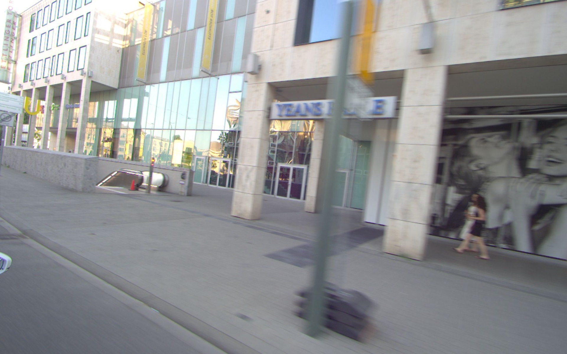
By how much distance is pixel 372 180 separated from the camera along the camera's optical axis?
10485mm

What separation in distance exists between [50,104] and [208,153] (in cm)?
2726

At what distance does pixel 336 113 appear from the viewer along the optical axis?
2.87m

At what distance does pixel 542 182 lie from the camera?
313 inches

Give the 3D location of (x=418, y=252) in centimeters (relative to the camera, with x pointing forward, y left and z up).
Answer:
(652, -298, -146)

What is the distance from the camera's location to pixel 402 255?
6.68 meters

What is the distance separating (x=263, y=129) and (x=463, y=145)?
6.20m

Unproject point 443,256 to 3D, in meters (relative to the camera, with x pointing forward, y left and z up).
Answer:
(7.29, -3.97, -1.72)

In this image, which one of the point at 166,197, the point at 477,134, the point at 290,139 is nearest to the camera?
the point at 477,134

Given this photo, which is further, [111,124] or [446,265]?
[111,124]

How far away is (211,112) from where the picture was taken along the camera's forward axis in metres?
24.9

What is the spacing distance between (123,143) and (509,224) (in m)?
34.9

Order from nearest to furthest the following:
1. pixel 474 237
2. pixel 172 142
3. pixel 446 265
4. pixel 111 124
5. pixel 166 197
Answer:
pixel 446 265
pixel 474 237
pixel 166 197
pixel 172 142
pixel 111 124

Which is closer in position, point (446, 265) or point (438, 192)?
point (446, 265)

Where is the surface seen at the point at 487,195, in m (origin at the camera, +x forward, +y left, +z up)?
(8.59, -5.98, -0.30)

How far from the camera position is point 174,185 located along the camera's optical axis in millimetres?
16039

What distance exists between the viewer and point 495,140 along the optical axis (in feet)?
28.0

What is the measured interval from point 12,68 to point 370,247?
196 ft

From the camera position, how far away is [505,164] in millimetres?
8426

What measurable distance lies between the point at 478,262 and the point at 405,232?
207 cm

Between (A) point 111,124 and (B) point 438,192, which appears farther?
(A) point 111,124

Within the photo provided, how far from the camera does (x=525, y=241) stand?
8076 mm

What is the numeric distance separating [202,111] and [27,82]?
3395 centimetres
